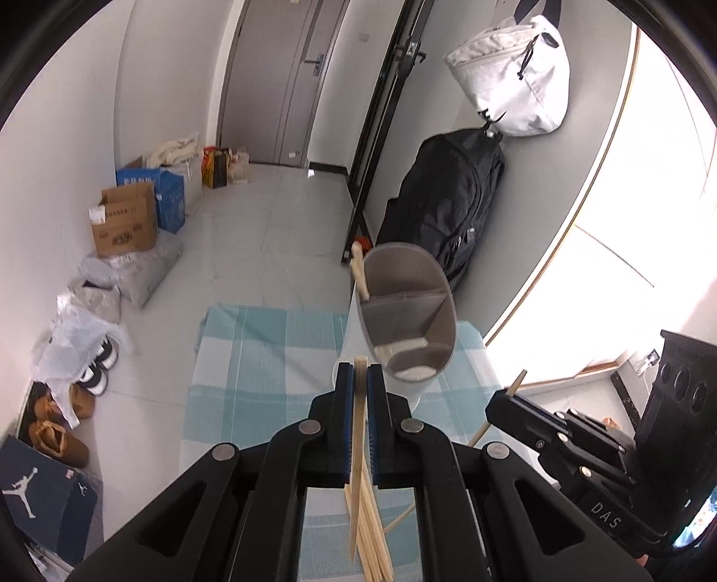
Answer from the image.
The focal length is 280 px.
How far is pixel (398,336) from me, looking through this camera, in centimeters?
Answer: 29.7
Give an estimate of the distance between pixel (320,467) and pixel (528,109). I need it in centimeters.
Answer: 54.5
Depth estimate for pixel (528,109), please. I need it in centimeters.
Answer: 31.5
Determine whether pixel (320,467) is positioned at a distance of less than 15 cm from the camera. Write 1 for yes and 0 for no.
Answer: 1
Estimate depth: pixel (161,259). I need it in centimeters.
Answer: 85.4
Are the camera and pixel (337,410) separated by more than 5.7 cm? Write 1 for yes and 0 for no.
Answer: 1
